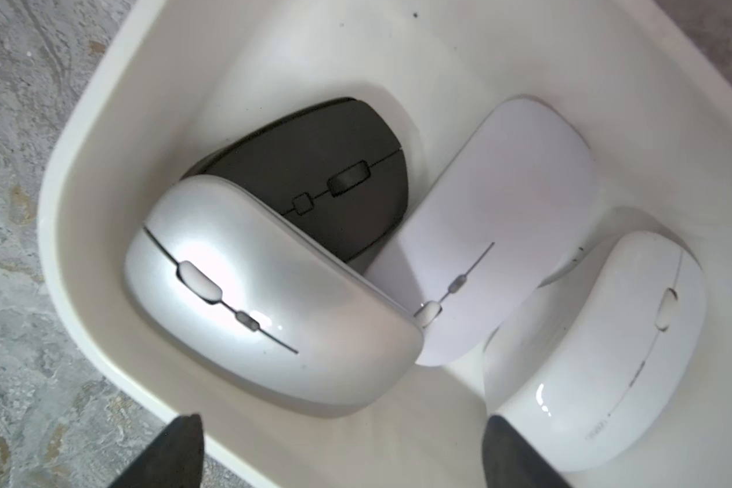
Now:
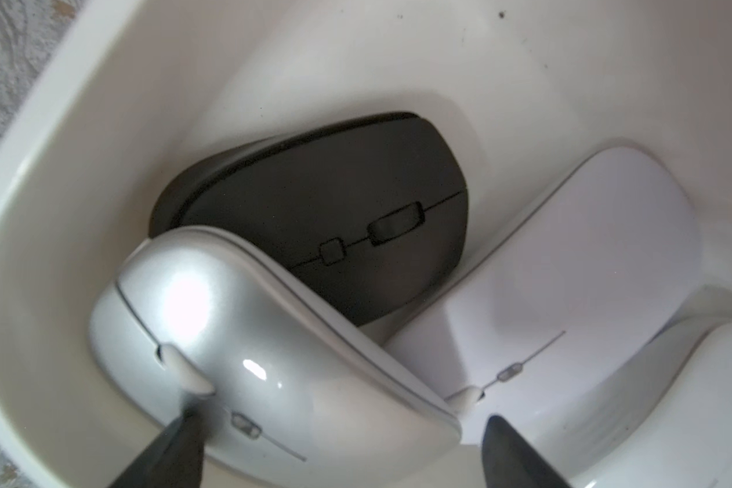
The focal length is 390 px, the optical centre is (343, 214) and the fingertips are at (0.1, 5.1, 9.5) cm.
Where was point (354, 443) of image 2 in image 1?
[338, 336]
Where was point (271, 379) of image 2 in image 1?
[267, 284]
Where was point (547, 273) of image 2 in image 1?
[472, 198]
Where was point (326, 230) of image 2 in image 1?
[297, 188]
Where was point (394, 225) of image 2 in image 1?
[347, 179]
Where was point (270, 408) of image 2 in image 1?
[265, 305]
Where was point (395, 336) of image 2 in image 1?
[365, 271]
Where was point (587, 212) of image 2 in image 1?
[495, 149]
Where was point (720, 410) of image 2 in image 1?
[635, 303]
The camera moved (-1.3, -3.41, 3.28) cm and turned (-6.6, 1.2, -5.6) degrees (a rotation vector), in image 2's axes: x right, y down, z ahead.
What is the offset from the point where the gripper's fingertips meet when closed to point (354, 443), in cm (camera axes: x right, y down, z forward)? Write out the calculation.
Match in image 1: (338, 336)
Lens distortion: small
Without the rotation = (338, 336) rotated by (6.6, -1.2, 5.6) degrees = (321, 287)
Shift in y = 287 - 443 = -156 px
Pixels from centre = 287 - 214 = 73 px
Depth = (focal length * move down - pixels from centre * move ahead) / shift = (390 * (-3.41) - 73 * 3.28) / (-156) = (-1329.9 - 239.44) / (-156) = -1569.34 / (-156) = 10.1 cm
Right of the camera ≈ 0.3 cm
Down from the camera ≈ 5.5 cm
Offset = (right, down, depth) - fingertips = (0.3, 5.5, 10.1) - (0.1, 5.1, 9.5) = (0.2, 0.4, 0.6) cm
If I closed now, would that point be between the fingertips? yes
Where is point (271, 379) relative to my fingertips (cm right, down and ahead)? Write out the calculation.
Match in image 1: (267, 284)
Lens distortion: small
Without the rotation = (267, 284) rotated by (6.6, -1.2, 5.6) degrees = (255, 231)
Shift in y = 231 - 379 = -148 px
Pixels from centre = 231 - 214 = 17 px
Depth = (focal length * move down - pixels from centre * move ahead) / shift = (390 * (-3.41) - 17 * 3.28) / (-148) = (-1329.9 - 55.76) / (-148) = -1385.66 / (-148) = 9.4 cm
Right of the camera ≈ -1.7 cm
Down from the camera ≈ 3.7 cm
Offset = (right, down, depth) - fingertips = (-1.7, 3.7, 9.4) - (0.1, 5.1, 9.5) = (-1.8, -1.4, -0.1) cm
If I closed now, would that point be between the fingertips? maybe
